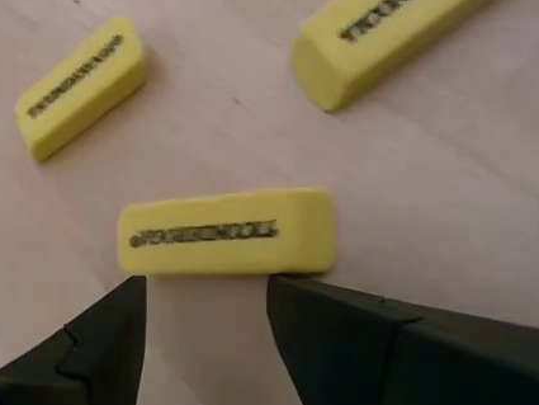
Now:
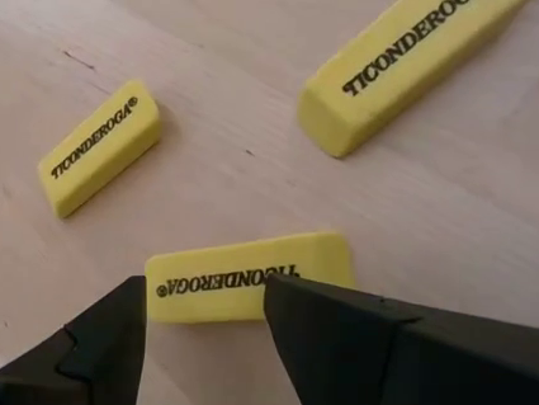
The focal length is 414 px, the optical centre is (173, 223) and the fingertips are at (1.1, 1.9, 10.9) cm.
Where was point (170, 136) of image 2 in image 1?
[155, 79]
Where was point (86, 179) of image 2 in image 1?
[65, 121]
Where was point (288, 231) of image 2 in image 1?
[271, 185]
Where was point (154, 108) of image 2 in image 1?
[139, 48]
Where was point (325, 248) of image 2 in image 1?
[308, 206]
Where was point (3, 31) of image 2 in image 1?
out of view
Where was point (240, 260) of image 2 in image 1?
[218, 214]
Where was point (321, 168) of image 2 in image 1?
[311, 121]
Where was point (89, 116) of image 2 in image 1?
[70, 53]
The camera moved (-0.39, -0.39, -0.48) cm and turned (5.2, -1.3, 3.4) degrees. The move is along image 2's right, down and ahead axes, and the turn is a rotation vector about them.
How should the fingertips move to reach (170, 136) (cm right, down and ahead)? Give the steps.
Match in image 1: (155, 79)
Lens distortion: small
Without the rotation = (155, 79) rotated by (-5.2, 1.3, -3.4) degrees = (158, 121)
Disparity in y = 121 - 136 = -15 px
Pixels from centre = 121 - 223 = -102 px
Depth = (focal length * move down - pixels from centre * move ahead) / disparity = (414 * (-0.39) - (-102) * (-0.48)) / (-15) = (-161.46 - 48.96) / (-15) = -210.42 / (-15) = 14.0 cm
Right of the camera = (x - centre x) * depth / focal length = (170 - 173) * 14.0 / 414 = -0.1 cm
Down from the camera = (y - centre y) * depth / focal length = (136 - 223) * 14.0 / 414 = -2.9 cm
Offset = (right, down, depth) - fingertips = (-0.1, -2.9, 14.0) - (1.1, 1.9, 10.9) = (-1.2, -4.8, 3.1) cm
Between the fingers? no
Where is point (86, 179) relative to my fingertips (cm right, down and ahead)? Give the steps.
Match in image 1: (65, 121)
Lens distortion: small
Without the rotation = (65, 121) rotated by (-5.2, 1.3, -3.4) degrees = (72, 167)
Disparity in x = 72 - 86 = -14 px
Pixels from centre = 72 - 173 = -101 px
Depth = (focal length * move right - pixels from centre * move ahead) / disparity = (414 * (-0.39) - (-101) * (-0.48)) / (-14) = (-161.46 - 48.48) / (-14) = -209.94 / (-14) = 15.0 cm
Right of the camera = (x - centre x) * depth / focal length = (86 - 173) * 15.0 / 414 = -3.2 cm
Down from the camera = (y - centre y) * depth / focal length = (179 - 223) * 15.0 / 414 = -1.6 cm
Offset = (right, down, depth) - fingertips = (-3.2, -1.6, 15.0) - (1.1, 1.9, 10.9) = (-4.3, -3.5, 4.1) cm
Between the fingers? no
